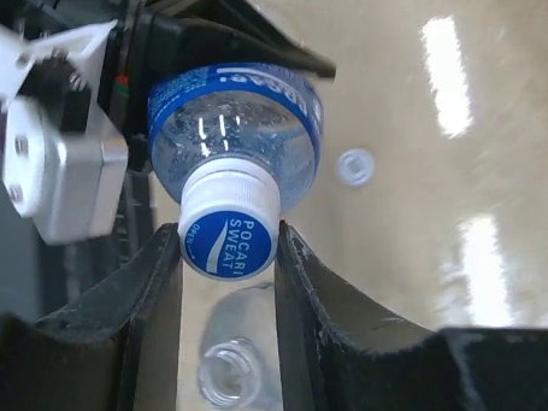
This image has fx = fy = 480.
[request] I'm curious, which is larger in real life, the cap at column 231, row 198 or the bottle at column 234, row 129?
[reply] The bottle.
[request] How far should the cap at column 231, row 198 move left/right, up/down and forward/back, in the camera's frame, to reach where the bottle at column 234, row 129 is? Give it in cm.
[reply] 0.1 centimetres to the right, 2.2 centimetres up and 3.2 centimetres forward.
